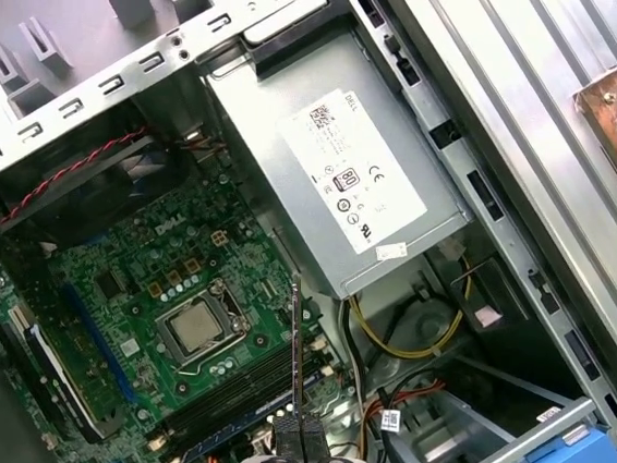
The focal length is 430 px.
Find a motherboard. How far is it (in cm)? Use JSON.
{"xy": [140, 340], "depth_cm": 35.4}
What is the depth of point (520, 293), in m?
0.216
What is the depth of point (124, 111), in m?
0.217
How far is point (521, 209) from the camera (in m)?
0.205
